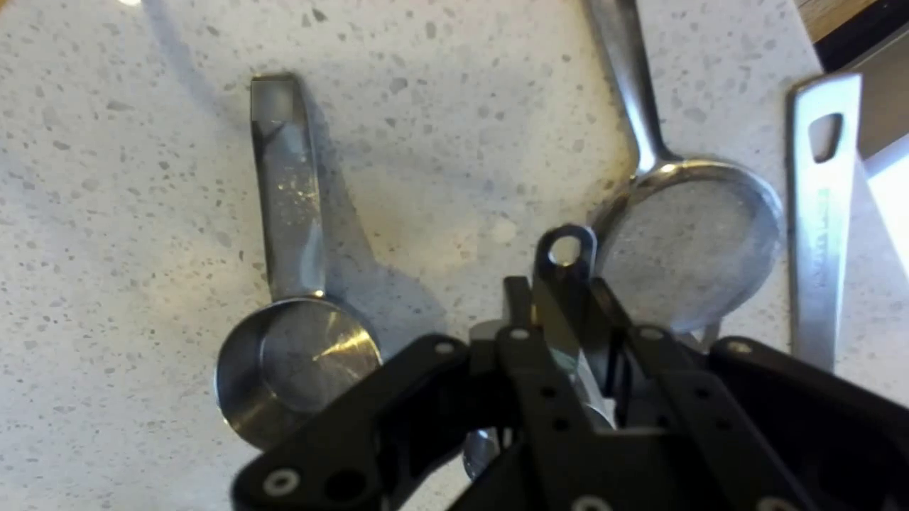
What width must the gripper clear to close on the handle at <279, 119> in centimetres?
About 1.8 cm.
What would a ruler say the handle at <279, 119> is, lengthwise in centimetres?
Estimated 7.0 cm.
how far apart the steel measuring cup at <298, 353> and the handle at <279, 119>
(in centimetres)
9.0 cm or so.
